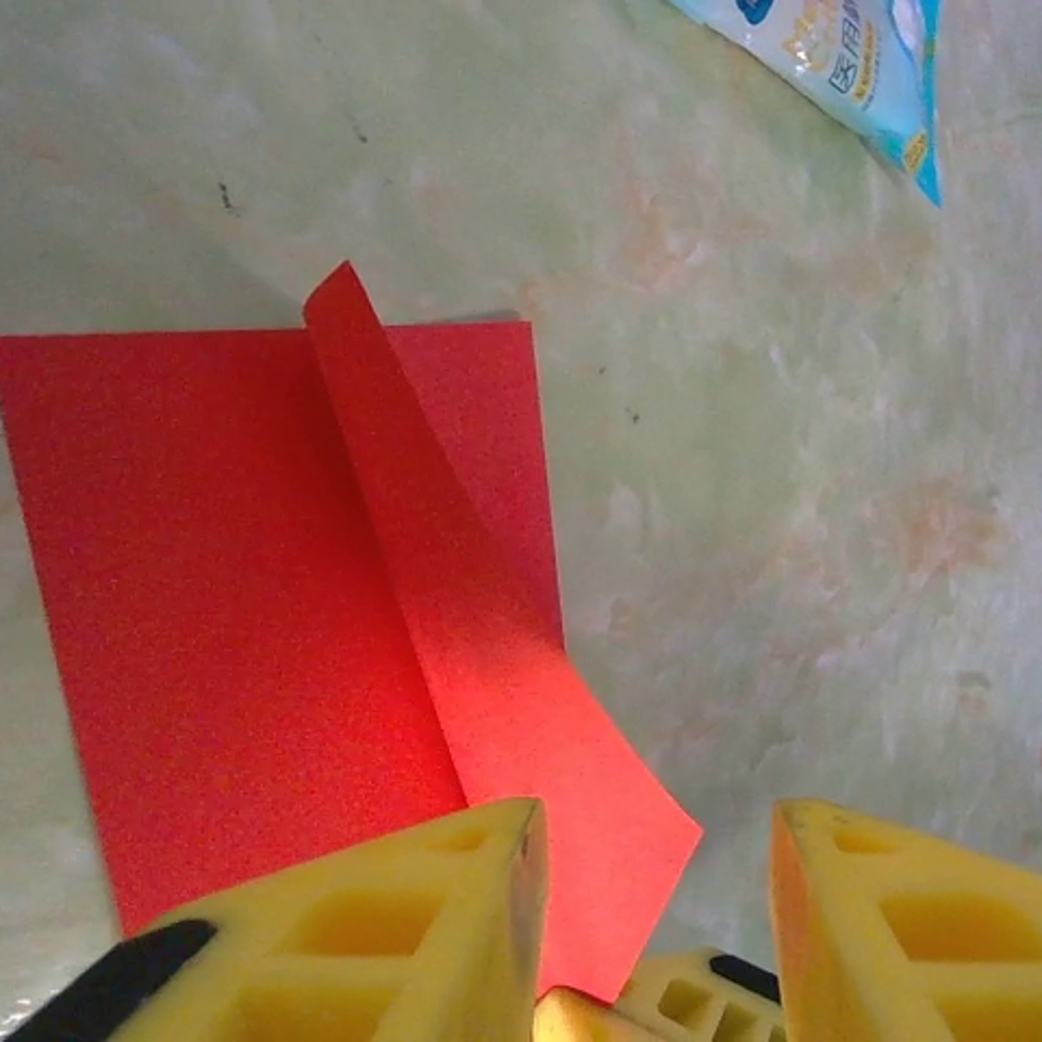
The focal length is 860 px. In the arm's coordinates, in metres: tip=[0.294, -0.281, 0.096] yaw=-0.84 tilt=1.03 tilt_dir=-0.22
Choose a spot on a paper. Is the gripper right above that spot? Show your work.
Paper: at (237, 608)
Where the gripper would land: (272, 695)
Gap right in the picture ≈ -0.006 m
Gap up in the picture ≈ 0.015 m
Picture right, in the arm's axes = (cos(yaw), sin(yaw)) = (cos(-0.84), sin(-0.84)) = (0.667, -0.745)
Picture up, in the arm's axes = (-sin(yaw), cos(yaw)) = (0.745, 0.667)
Move = gap right × picture right + gap up × picture up = -0.006 × (0.667, -0.745) + 0.015 × (0.745, 0.667) = (0.007, 0.014) m
Goal = tip + move = (0.294, -0.281) + (0.007, 0.014) = (0.301, -0.267) m
Distance to move = √(0.007² + 0.014²) = 0.016 m
Lined up (within 0.02 m)? 0.016 < 0.02, so yes
